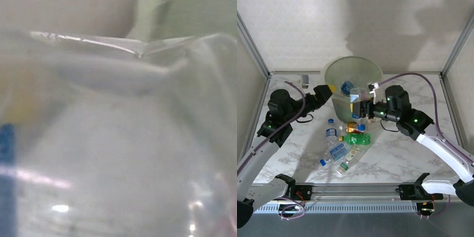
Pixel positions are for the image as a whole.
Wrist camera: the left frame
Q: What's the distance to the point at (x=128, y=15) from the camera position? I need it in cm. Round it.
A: 87 cm
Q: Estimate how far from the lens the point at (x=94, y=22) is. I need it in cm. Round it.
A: 81 cm
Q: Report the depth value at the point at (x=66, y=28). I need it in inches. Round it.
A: 30 in
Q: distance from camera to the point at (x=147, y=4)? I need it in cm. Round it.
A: 25 cm
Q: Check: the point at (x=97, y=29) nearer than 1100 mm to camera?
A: yes
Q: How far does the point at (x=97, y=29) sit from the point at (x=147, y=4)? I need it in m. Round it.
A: 0.59 m
